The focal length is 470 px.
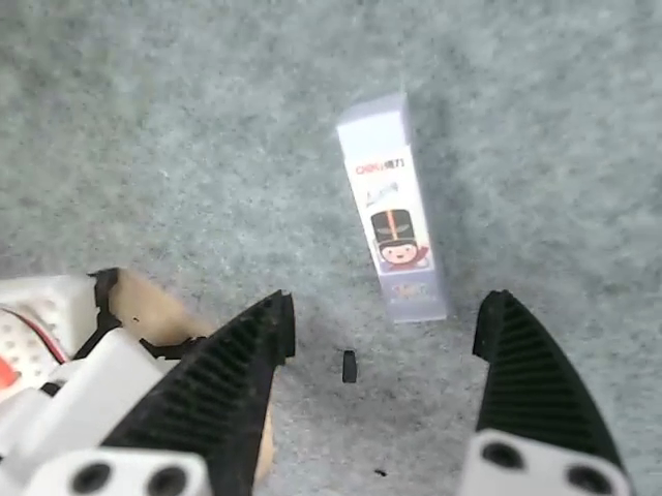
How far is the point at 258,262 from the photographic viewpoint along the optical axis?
5.79 inches

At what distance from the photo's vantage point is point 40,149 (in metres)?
0.14

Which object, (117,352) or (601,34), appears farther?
(117,352)

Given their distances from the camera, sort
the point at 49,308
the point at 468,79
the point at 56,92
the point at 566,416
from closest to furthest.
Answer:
the point at 566,416, the point at 468,79, the point at 56,92, the point at 49,308

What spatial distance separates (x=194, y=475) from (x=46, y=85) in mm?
113

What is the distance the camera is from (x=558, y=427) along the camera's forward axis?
0.259 feet

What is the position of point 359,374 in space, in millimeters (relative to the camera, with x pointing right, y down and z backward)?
(12, 47, -164)

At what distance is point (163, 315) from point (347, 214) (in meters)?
0.08

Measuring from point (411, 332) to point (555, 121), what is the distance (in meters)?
0.07

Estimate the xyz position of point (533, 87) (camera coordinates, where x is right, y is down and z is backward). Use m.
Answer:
(0.045, -0.034, -0.104)

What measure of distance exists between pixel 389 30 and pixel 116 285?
0.12 meters

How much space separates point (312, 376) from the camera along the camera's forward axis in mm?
169

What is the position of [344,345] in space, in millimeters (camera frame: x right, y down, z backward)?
(6, 35, -158)

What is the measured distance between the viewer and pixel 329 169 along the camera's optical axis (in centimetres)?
12.5

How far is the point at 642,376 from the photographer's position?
138 millimetres

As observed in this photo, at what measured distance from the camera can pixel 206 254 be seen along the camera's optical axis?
5.90 inches

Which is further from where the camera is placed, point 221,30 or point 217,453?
point 221,30

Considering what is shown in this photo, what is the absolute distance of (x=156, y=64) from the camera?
119 mm

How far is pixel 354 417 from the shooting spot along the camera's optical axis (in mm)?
176

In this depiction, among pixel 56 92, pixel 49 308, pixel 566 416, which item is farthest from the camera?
pixel 49 308

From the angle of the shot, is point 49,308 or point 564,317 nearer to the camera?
point 564,317

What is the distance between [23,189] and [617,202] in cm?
17.1

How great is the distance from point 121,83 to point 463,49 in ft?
0.28
